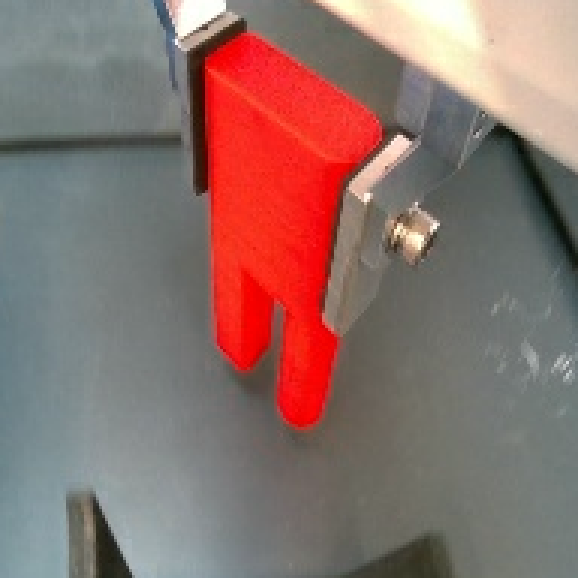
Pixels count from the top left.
Prompt: Where along the depth axis is the point at (67, 251), counting from the camera?
Response: 25.0 centimetres

Prompt: What is the depth value of the point at (58, 19)?
Response: 28.0 centimetres

Prompt: I want to know how far the point at (389, 109) is from the camera.
Response: 30.7 centimetres

Prompt: Estimate depth: the point at (37, 290).
Response: 23.4 centimetres

Prompt: What's the depth of the point at (49, 224) in this frame?
Response: 25.9 centimetres

